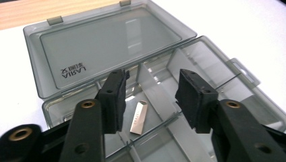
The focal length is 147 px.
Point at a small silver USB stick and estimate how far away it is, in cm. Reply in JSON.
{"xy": [139, 117], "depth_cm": 16.3}
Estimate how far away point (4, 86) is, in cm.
16.4
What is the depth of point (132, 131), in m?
0.154
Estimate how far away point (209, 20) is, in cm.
27.1
